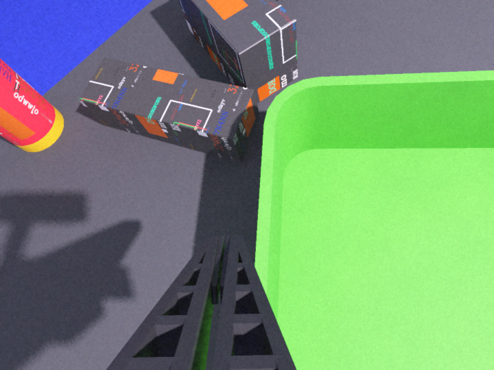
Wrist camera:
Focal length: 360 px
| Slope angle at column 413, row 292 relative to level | 0 degrees |
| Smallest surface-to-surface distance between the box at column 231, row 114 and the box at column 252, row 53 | 1.0 cm |
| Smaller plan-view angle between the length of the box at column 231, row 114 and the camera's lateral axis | 20 degrees |
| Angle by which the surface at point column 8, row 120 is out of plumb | 0 degrees |
